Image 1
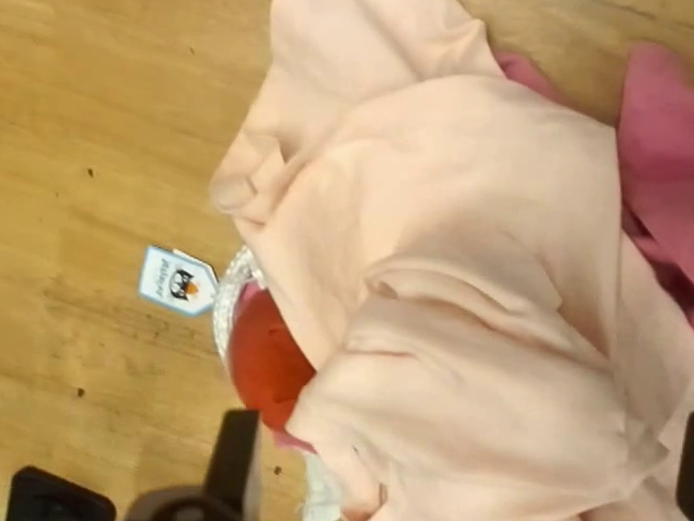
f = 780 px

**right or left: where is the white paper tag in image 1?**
Left

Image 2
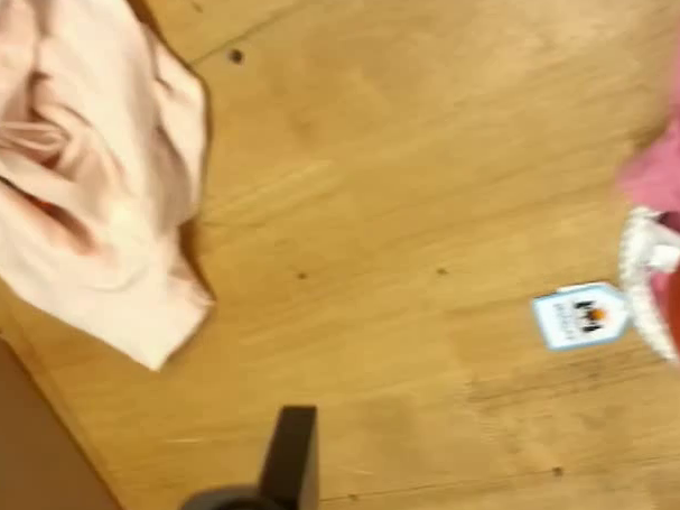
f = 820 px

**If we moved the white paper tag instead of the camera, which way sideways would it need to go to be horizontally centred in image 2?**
Left

